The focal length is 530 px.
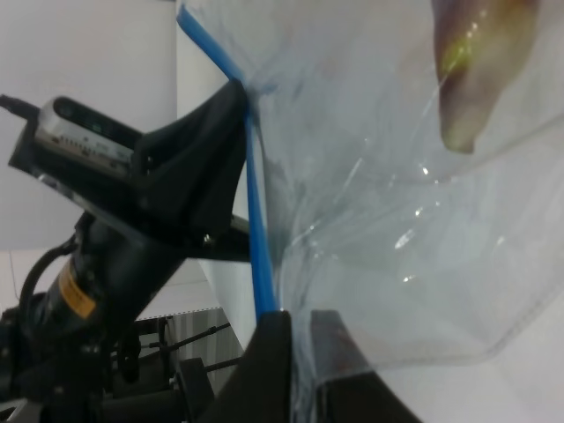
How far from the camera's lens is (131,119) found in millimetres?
795

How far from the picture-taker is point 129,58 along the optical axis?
73.8cm

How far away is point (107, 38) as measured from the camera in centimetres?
71.2

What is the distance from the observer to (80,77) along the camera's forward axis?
732 mm

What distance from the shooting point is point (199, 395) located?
568 mm

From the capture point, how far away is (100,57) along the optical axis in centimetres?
72.4

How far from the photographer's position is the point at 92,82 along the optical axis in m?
0.74

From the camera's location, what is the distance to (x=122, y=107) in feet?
2.56
